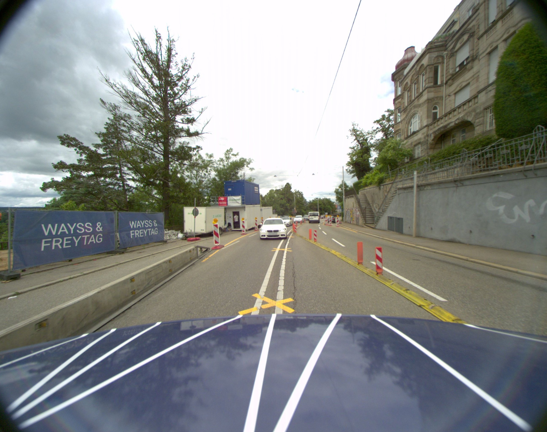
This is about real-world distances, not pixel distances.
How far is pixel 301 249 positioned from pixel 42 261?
30.9 feet

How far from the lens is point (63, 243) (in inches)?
266

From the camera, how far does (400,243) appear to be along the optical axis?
32.9 ft

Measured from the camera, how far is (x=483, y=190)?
24.3 ft

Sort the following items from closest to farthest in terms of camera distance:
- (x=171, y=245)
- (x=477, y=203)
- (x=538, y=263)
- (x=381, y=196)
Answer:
1. (x=538, y=263)
2. (x=477, y=203)
3. (x=171, y=245)
4. (x=381, y=196)

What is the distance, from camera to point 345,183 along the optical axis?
1613 inches

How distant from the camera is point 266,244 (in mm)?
11447

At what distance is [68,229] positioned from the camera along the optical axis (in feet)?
22.6

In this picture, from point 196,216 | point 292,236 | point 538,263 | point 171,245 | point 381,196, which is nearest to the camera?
point 538,263

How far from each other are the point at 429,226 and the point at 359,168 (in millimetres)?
30777

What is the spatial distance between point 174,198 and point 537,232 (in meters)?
19.6

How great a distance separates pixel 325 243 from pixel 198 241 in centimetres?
867

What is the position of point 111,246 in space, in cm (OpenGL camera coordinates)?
(-740, -128, -874)

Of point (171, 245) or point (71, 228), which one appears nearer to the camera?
point (71, 228)

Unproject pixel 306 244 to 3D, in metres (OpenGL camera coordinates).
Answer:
(1.82, -1.49, -10.84)

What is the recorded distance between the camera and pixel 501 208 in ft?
22.2

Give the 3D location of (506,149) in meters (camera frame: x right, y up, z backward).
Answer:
(8.99, 2.64, -7.45)

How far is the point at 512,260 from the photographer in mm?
5956

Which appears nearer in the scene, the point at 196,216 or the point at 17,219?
the point at 17,219

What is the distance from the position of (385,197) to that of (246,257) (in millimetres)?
13396

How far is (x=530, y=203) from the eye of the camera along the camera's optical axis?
6008mm

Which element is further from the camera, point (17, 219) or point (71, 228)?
point (71, 228)

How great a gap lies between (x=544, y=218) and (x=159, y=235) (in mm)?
16387
